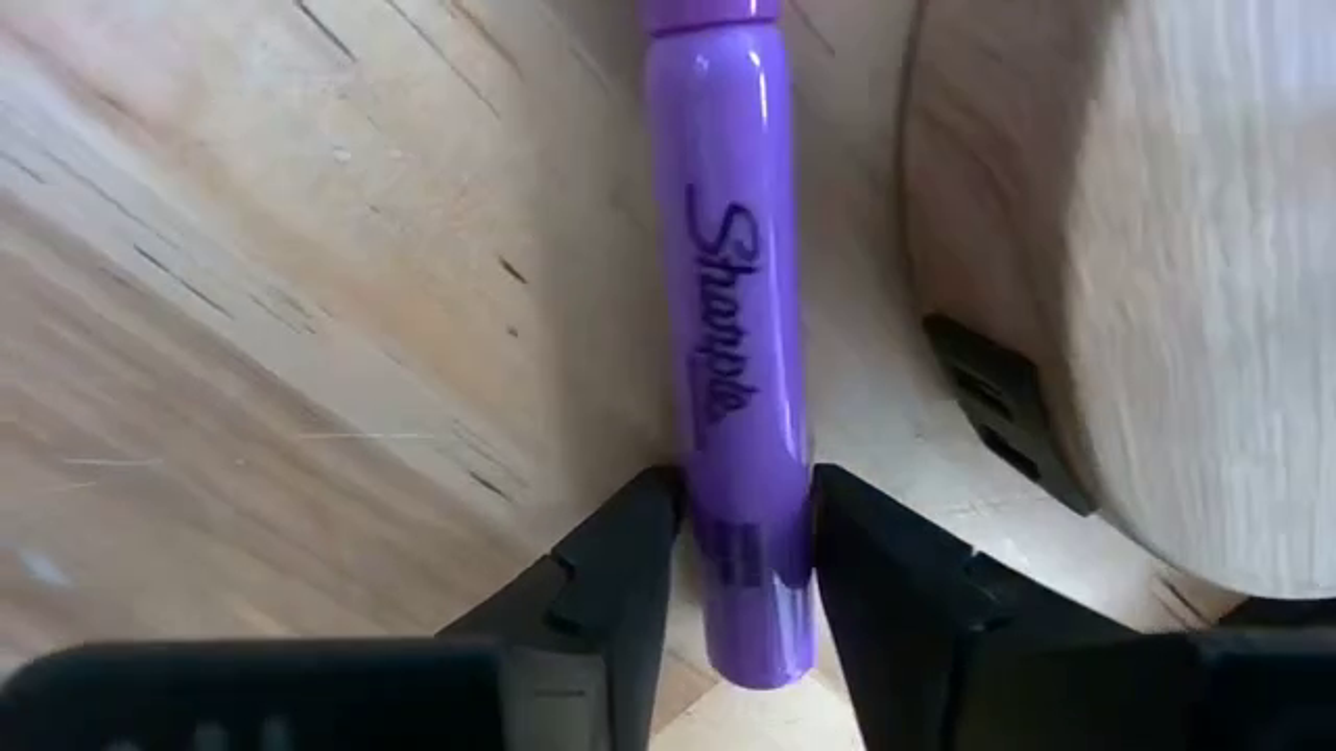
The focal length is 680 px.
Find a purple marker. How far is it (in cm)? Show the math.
Pixel: (729, 357)
Edges: (672, 347), (797, 338)
Apparent size = √((797 − 672)² + (347 − 338)²) = 125 px
Real size ≈ 1.4 cm
Depth = focal length × real size / apparent size = 680 × 1.4 / 125 = 7.6 cm
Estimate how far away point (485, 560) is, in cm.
9.4
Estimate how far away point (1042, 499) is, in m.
0.114
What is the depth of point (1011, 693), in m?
0.052
